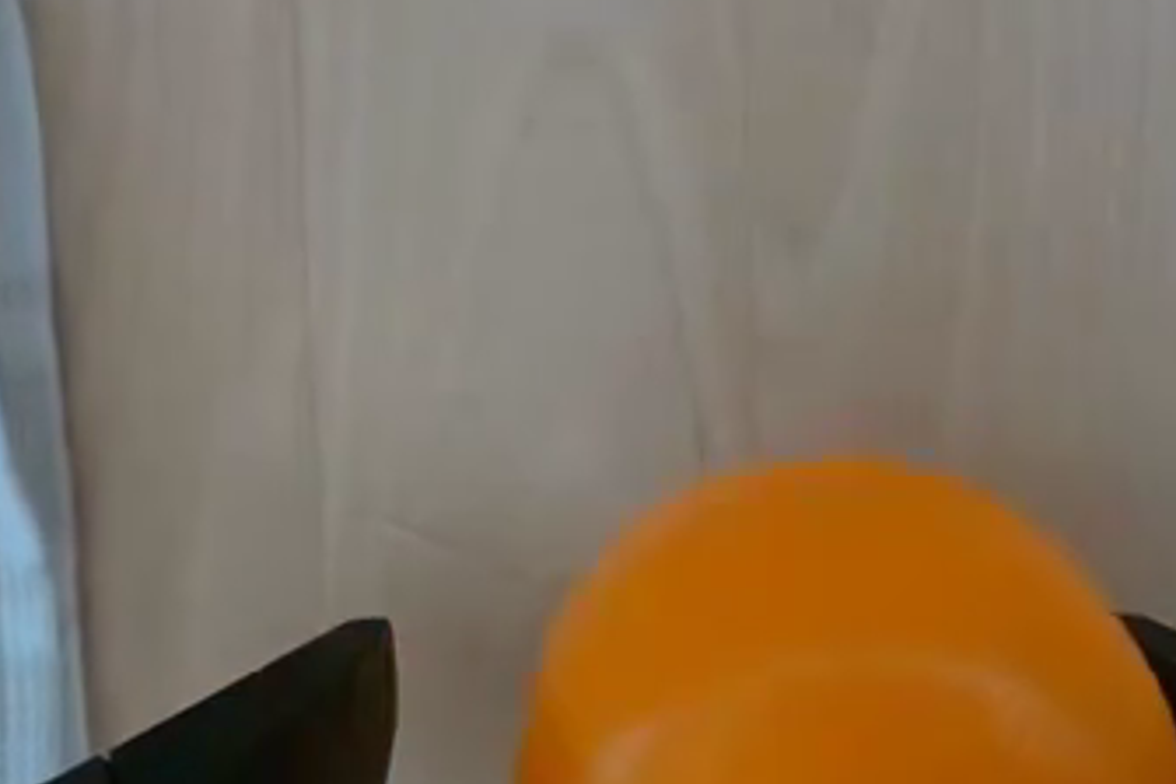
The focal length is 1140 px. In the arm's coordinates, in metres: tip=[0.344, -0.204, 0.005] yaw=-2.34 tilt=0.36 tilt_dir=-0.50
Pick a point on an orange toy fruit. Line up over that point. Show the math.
Orange toy fruit: at (852, 775)
Going straight down, the gripper lands at: (713, 671)
Error right in the picture ≈ 0.009 m
Error up in the picture ≈ 0.001 m
Picture right, in the arm's axes = (cos(yaw), sin(yaw)) = (cos(-2.34), sin(-2.34)) = (-0.696, -0.718)
Picture up, in the arm's axes = (-sin(yaw), cos(yaw)) = (0.718, -0.696)
Move = error right × picture right + error up × picture up = 0.009 × (-0.696, -0.718) + 0.001 × (0.718, -0.696) = (-0.006, -0.007) m
New position = tip + move = (0.344, -0.204) + (-0.006, -0.007) = (0.338, -0.211) m
Length of the move = √((-0.006)² + (-0.007)²) = 0.009 m
Already lined up (within 0.02 m)? 0.009 < 0.02, so yes
